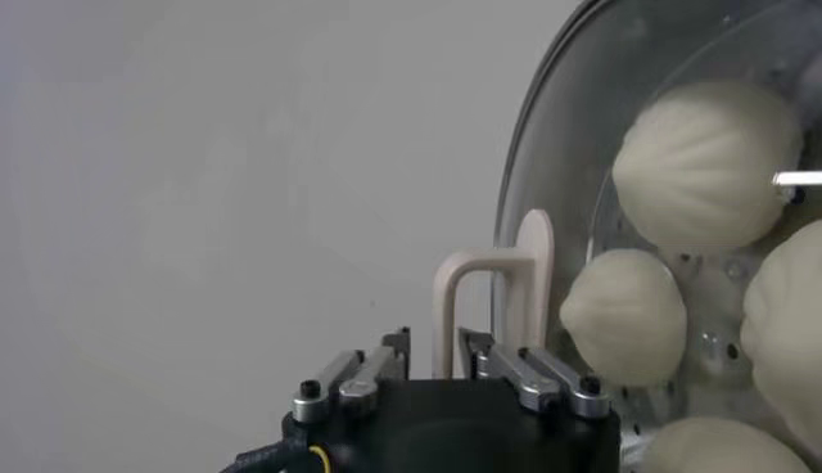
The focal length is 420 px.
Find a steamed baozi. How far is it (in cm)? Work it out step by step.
Position in the image: (623, 307)
Opposite edges: (593, 260), (664, 379)
Size in the image = sqrt((664 - 593)^2 + (379 - 260)^2) = 139 px
Real size: about 7.4 cm
Depth = focal length * real size / size in the image = 420 * 7.4 / 139 = 22.4 cm
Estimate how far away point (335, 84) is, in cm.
50.2
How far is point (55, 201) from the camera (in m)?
0.517
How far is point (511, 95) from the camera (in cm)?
51.5
